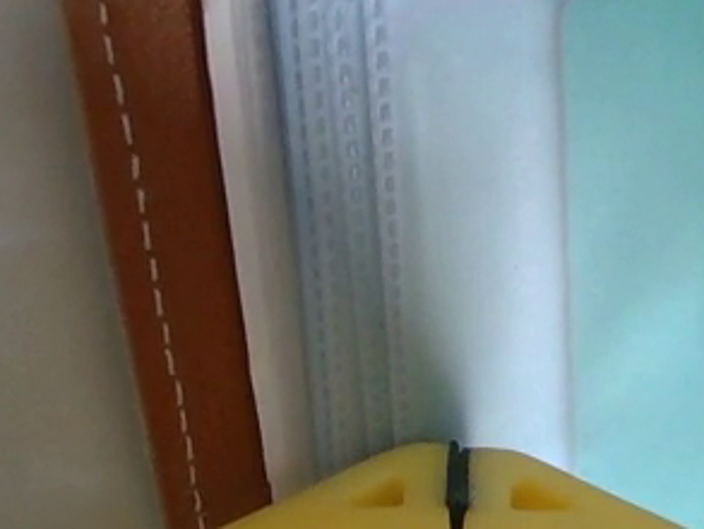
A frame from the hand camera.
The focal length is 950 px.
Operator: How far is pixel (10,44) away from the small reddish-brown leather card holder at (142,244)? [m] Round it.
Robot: approx. 0.02m
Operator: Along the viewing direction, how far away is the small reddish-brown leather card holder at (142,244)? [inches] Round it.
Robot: approx. 3in
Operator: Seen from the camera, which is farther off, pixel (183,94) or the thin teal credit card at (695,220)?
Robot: the thin teal credit card at (695,220)
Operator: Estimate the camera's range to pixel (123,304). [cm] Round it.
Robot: approx. 8cm
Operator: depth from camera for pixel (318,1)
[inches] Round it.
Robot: approx. 3in
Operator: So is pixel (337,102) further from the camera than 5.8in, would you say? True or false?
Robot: false
